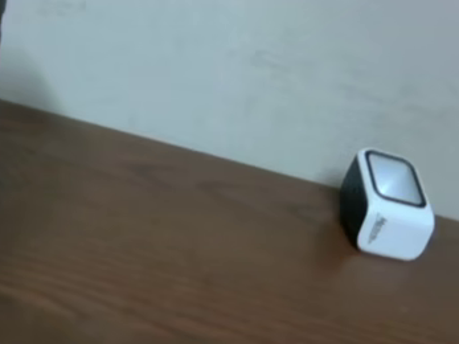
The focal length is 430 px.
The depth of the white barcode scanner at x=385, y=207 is 47.3cm.
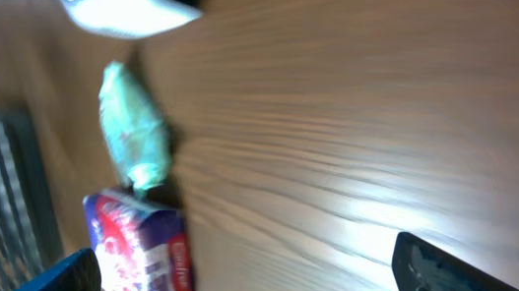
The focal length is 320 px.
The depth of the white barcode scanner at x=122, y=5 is 21.9cm.
